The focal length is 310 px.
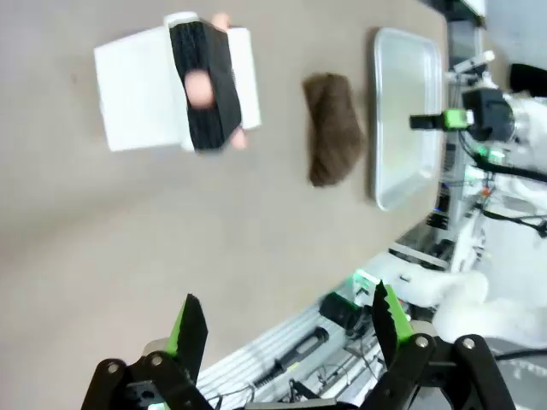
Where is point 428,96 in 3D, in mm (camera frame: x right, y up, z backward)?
(369, 311, -666)

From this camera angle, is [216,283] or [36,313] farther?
[216,283]

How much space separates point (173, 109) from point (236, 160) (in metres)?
0.14

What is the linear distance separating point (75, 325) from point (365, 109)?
0.55 meters

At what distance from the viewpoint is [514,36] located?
2250 millimetres

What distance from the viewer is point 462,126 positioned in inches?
14.61

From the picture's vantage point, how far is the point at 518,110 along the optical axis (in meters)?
0.35

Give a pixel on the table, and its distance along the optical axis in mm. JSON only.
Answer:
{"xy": [103, 222], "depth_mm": 280}

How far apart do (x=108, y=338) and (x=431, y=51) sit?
0.85m

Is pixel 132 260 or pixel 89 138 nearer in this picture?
pixel 89 138

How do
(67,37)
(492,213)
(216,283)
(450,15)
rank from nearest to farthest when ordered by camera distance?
(67,37), (216,283), (492,213), (450,15)

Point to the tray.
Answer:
(407,119)

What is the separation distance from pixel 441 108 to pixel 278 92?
0.58 m

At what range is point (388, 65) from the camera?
0.52 m

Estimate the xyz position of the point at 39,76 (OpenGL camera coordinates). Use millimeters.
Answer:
(-214, 129, -192)

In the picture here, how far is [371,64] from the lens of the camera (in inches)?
19.25

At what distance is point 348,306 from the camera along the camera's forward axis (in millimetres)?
873

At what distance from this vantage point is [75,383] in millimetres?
288

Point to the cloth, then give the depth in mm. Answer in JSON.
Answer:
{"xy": [333, 127], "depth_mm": 419}

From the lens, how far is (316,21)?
379 millimetres
